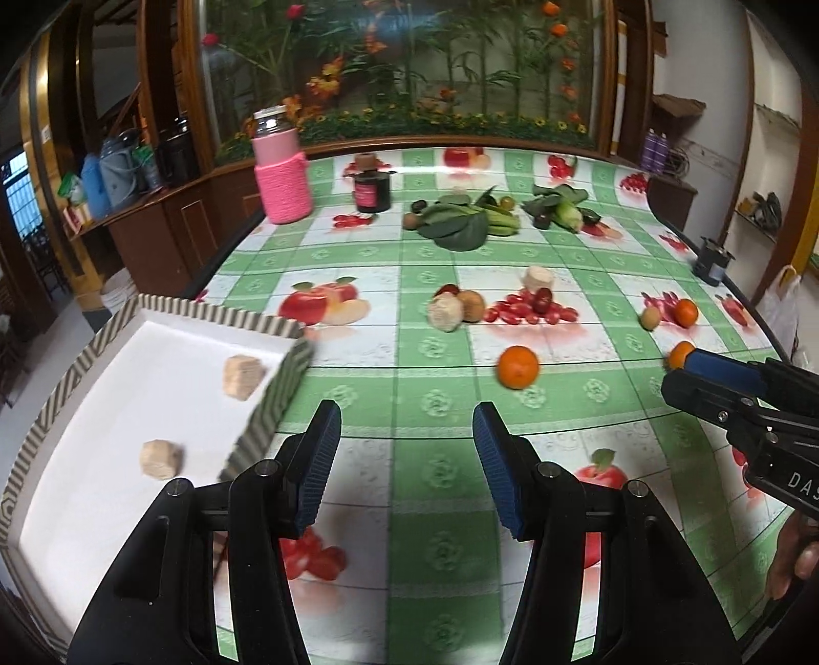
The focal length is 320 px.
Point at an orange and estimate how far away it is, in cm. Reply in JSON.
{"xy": [518, 367], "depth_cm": 20.5}
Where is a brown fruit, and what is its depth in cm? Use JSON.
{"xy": [471, 306], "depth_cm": 25.5}
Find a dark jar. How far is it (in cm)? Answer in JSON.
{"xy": [372, 191], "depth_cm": 43.1}
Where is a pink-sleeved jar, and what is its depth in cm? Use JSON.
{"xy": [283, 174], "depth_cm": 39.2}
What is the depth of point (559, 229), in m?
0.41
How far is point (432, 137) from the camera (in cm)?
106.2
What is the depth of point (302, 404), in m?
0.21
